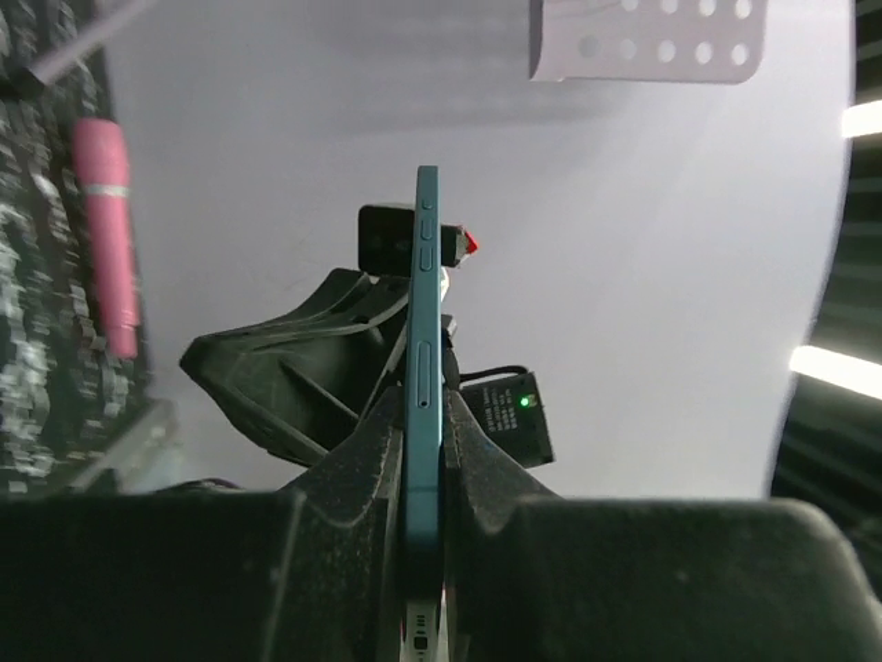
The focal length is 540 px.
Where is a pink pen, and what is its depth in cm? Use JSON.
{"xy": [99, 144], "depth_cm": 50.7}
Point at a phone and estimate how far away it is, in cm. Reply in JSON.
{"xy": [421, 488], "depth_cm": 9.8}
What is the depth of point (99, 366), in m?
0.545
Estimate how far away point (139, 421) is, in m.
0.645
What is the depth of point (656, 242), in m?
0.738
